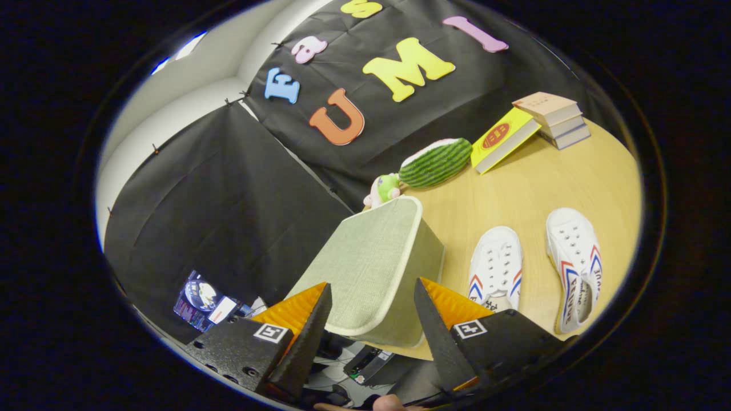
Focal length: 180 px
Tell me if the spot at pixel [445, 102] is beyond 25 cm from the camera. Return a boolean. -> True
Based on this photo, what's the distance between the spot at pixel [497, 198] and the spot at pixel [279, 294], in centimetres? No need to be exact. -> roughly 126 cm
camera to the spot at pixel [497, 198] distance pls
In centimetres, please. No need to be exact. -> The camera is 37 cm from the spot at pixel [497, 198].
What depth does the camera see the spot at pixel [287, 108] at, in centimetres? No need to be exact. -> The camera is 84 cm from the spot at pixel [287, 108].
